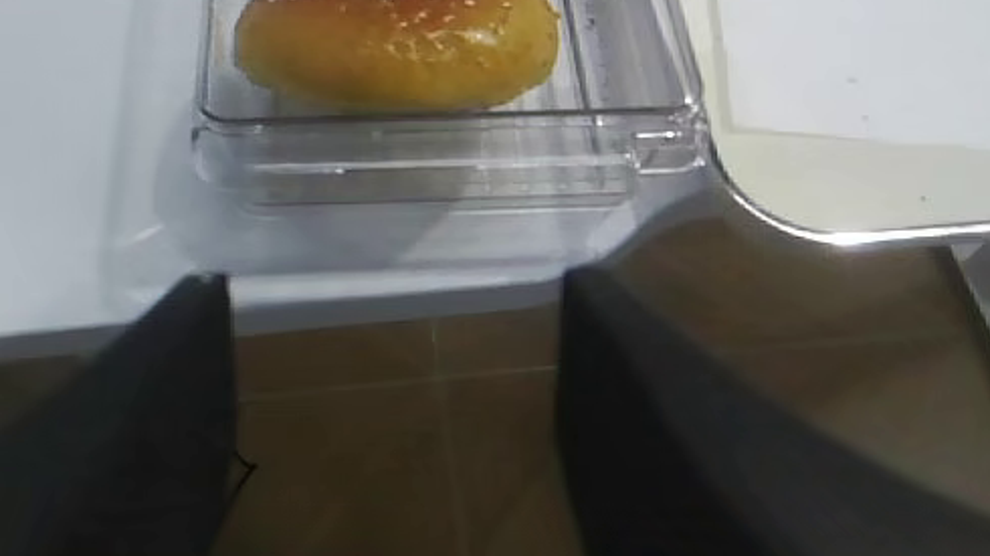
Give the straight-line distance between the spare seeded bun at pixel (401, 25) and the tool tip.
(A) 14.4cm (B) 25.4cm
(A) 14.4cm
